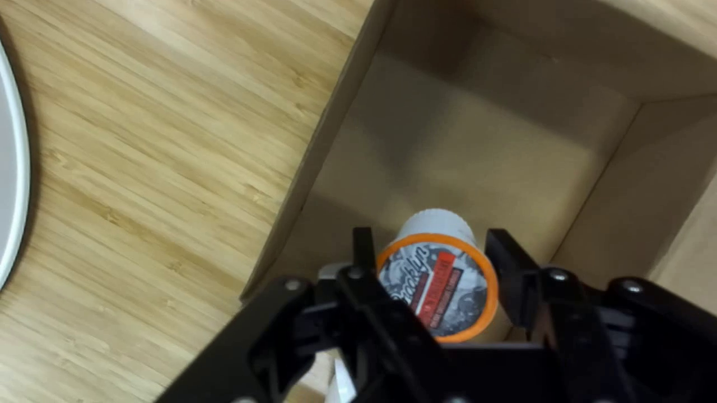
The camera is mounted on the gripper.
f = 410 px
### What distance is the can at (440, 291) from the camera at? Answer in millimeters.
approx. 160 millimeters

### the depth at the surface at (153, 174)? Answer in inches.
approx. 9.3 inches

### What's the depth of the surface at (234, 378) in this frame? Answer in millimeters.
approx. 84 millimeters

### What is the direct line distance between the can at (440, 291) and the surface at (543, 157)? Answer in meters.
approx. 0.115 meters

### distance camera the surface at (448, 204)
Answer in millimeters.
approx. 234 millimeters

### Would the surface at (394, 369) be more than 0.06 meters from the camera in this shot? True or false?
true

